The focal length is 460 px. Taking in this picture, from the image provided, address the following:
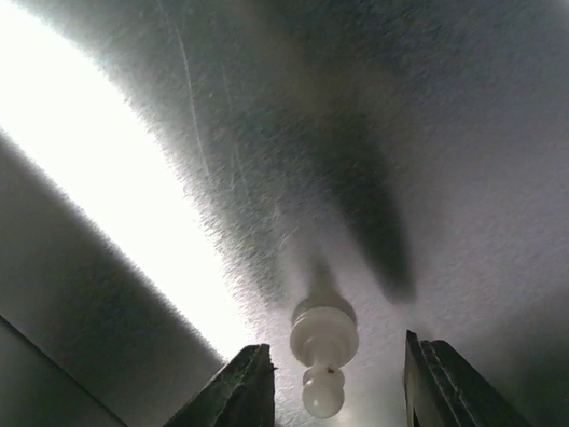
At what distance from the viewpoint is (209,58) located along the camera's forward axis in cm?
9.1

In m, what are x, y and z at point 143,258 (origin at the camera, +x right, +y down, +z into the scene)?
(-0.031, 0.010, 0.109)

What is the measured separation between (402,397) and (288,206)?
0.061 m

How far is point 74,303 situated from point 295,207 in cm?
5.8

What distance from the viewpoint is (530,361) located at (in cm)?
11.2

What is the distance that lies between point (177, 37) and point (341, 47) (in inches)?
1.22

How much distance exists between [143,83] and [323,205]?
0.044m

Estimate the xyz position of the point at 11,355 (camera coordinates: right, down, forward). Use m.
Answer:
(-0.068, 0.035, 0.124)

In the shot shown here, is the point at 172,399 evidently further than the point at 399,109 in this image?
Yes

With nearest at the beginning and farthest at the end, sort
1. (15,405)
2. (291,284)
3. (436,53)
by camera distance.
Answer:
(436,53) < (291,284) < (15,405)

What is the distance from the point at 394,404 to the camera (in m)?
0.120

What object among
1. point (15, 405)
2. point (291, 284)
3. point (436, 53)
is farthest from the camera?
point (15, 405)

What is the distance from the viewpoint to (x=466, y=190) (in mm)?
96

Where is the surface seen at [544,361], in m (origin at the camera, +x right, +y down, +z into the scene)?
(0.067, 0.038, 0.111)

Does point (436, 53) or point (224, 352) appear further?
point (224, 352)

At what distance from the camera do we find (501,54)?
0.085 meters

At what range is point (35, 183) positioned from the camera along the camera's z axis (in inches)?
4.12

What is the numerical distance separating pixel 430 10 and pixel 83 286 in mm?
97

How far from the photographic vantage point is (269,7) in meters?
0.086

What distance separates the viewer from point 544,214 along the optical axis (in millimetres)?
97

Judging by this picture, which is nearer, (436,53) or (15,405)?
(436,53)

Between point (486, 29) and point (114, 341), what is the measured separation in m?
0.110

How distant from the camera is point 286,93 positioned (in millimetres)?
92
